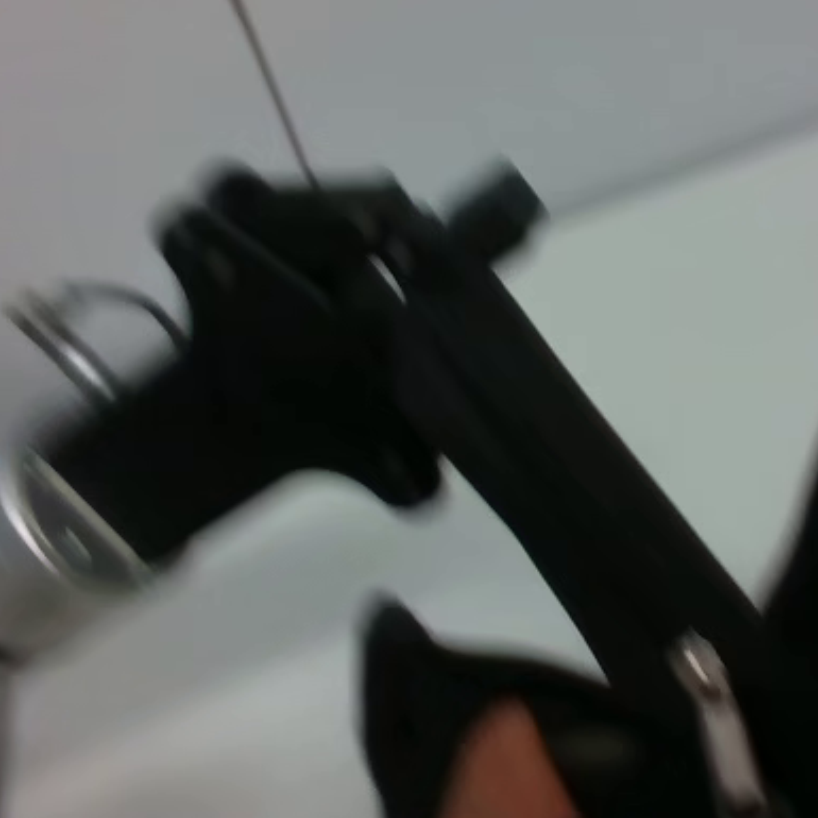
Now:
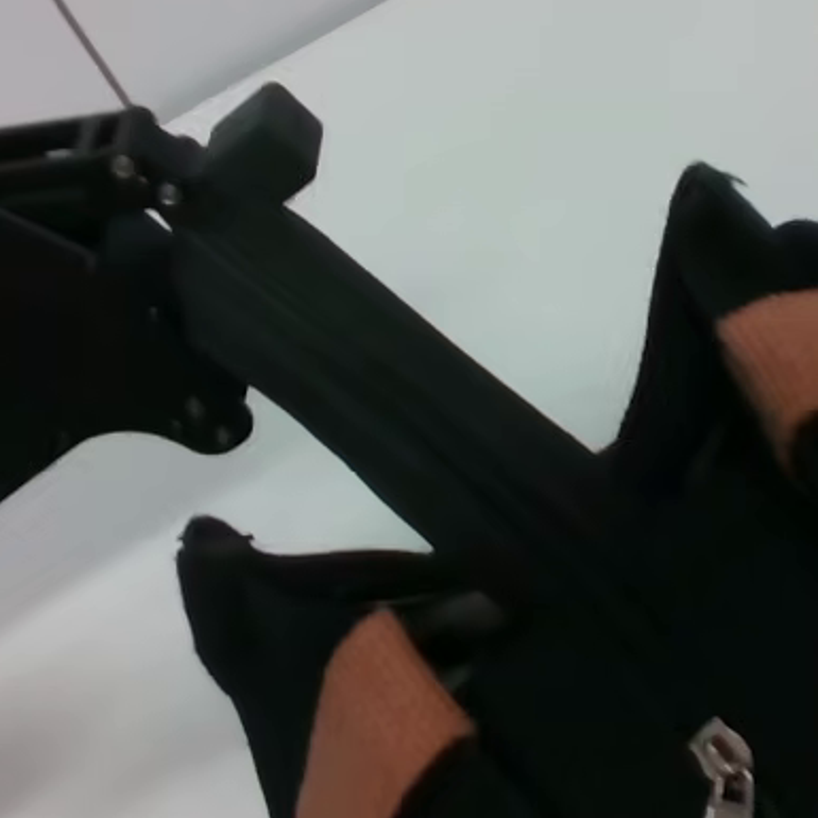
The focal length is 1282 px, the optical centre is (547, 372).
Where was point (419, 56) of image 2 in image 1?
[611, 261]
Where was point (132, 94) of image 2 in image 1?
hidden
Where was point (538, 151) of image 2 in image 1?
[706, 360]
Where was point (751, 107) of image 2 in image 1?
out of view
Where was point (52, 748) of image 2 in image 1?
out of view
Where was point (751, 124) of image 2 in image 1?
out of view
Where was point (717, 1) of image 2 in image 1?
out of view
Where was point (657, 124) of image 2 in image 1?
out of view
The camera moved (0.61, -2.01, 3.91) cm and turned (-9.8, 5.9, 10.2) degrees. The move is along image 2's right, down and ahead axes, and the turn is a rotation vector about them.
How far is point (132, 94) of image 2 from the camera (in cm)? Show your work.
Match in image 1: hidden, so can't triangulate
Depth by eye ≈ 68.4 cm
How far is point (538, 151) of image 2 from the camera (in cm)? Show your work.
Match in image 1: (706, 360)
Lens distortion: small
Without the rotation = (706, 360) rotated by (9.8, -5.9, -10.2) degrees = (551, 123)
Disparity in y = 123 - 151 = -28 px
Pixels from centre = 123 - 372 = -249 px
Depth = (focal length · move down - pixels from centre · move ahead) / disparity = (1282 · (-2.01) - (-249) · 3.91) / (-28) = (-2576.82 - (-973.59)) / (-28) = -1603.23 / (-28) = 57.3 cm
